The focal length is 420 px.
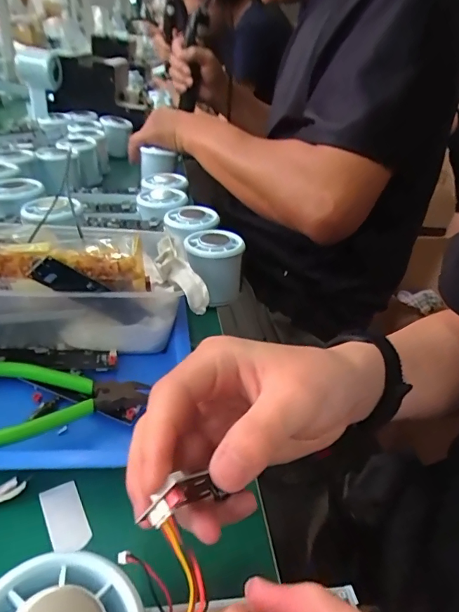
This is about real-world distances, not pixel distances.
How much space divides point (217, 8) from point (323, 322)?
73.0cm

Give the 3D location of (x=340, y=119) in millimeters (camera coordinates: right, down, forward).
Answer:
(123, -206, 473)

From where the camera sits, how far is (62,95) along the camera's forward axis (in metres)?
0.816

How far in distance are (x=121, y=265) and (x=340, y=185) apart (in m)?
0.275

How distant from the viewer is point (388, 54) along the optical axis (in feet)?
1.520

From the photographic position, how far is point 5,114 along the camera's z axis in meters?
1.087

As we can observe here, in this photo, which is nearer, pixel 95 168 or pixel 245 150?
pixel 245 150

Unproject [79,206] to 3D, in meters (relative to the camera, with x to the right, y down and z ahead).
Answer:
(-0.149, -0.099, 0.424)

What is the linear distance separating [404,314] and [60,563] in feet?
3.482

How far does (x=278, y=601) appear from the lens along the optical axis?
153 millimetres

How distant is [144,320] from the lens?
317mm

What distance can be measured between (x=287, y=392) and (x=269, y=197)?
34.0 cm

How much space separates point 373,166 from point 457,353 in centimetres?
21.6

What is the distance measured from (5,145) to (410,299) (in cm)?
115.7

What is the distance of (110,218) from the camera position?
46.5 cm

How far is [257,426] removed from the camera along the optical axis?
7.01 inches

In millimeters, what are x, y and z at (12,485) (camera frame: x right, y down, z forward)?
(-116, 96, 226)

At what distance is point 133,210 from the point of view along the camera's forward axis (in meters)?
0.483

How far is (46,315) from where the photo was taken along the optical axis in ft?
0.968

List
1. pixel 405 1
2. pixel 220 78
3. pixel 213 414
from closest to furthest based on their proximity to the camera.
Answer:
pixel 213 414 < pixel 405 1 < pixel 220 78

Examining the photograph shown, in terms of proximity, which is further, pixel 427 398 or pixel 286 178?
pixel 286 178

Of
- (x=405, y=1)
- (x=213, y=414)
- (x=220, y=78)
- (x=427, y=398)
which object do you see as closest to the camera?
(x=213, y=414)
